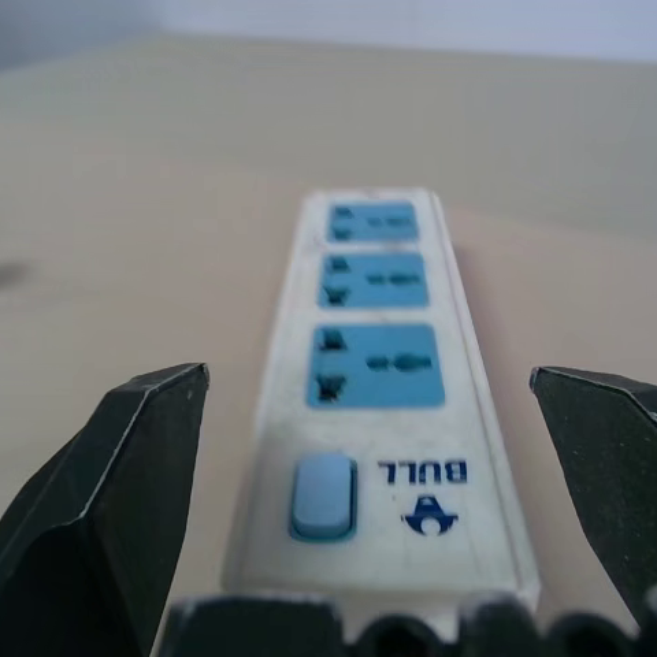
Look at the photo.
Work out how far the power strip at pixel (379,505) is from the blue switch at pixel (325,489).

0.012 m.

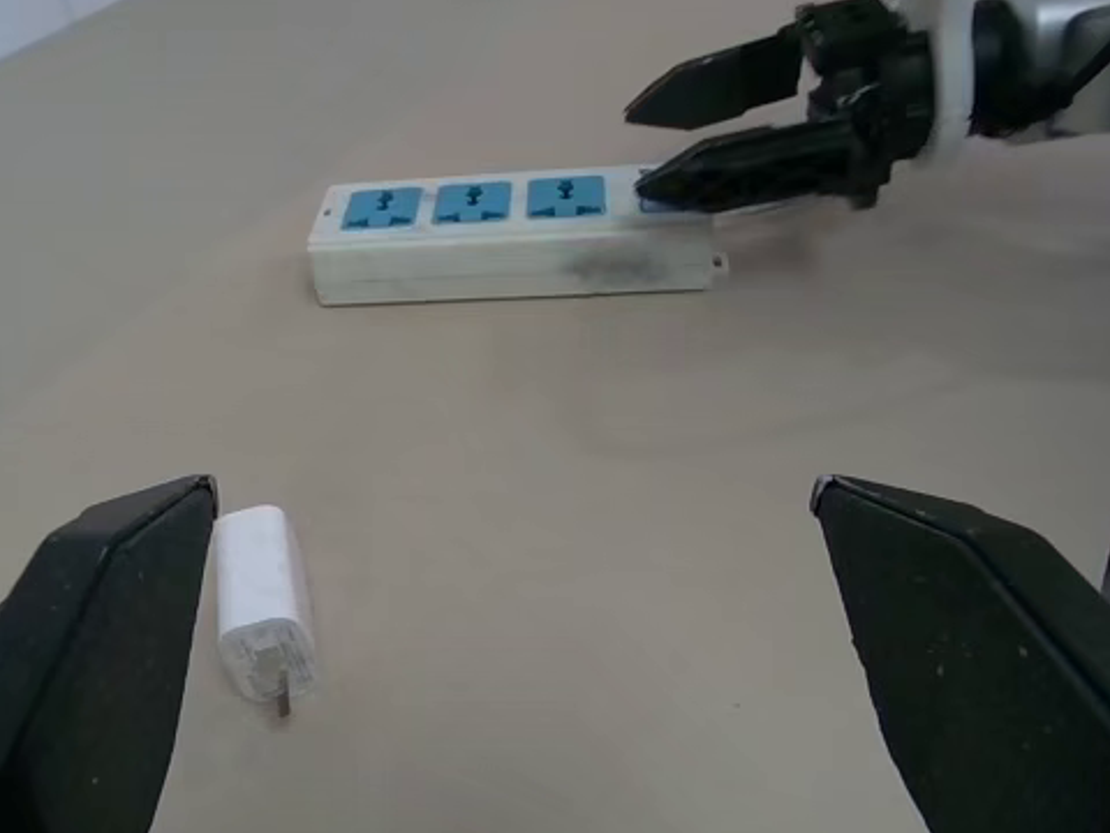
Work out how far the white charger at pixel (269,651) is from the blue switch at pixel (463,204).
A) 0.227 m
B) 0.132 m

A

